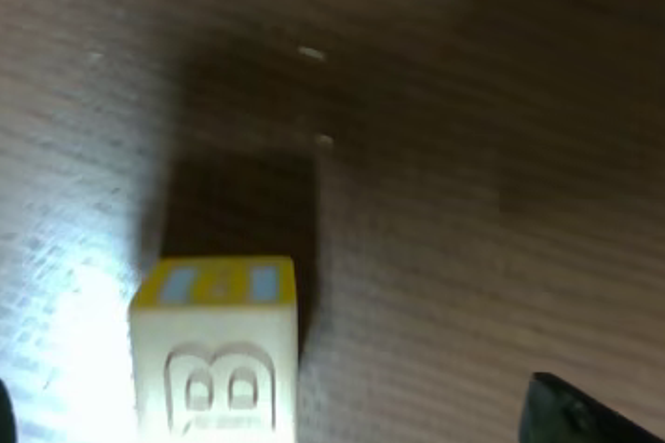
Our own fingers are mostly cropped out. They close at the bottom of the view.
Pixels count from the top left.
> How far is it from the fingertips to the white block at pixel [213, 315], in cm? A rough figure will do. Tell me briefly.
It measures 2 cm.
